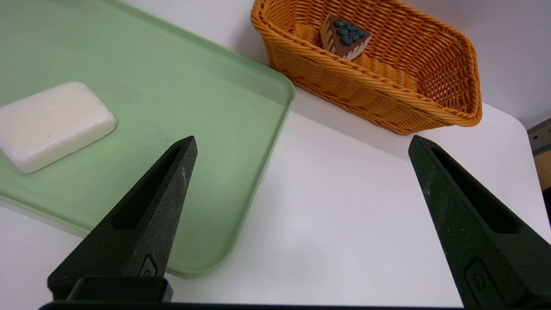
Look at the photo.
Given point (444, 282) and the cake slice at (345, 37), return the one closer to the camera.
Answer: point (444, 282)
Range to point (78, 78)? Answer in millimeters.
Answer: 304
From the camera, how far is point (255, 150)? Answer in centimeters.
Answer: 31.8
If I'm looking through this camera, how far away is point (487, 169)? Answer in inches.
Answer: 16.0
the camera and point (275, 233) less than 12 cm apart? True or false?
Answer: false
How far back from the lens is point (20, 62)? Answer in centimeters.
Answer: 29.5
